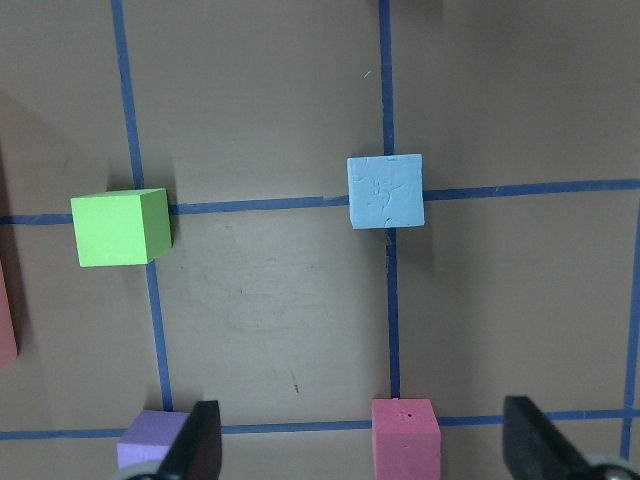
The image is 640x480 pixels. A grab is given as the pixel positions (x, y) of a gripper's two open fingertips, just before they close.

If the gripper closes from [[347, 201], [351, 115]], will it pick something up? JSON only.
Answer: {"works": false, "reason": "finger_hits_object"}

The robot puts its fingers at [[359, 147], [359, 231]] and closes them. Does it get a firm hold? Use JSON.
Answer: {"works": true}

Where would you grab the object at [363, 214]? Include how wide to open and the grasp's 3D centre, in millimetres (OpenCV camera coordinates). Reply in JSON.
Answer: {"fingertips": [[336, 190], [428, 188]], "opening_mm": 82, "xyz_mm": [53, -47, 414]}

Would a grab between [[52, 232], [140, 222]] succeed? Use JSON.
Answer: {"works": false, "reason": "finger_hits_object"}

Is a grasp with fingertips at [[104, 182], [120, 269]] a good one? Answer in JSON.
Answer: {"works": true}

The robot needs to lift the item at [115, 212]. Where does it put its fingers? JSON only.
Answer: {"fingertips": [[115, 184], [119, 267]]}

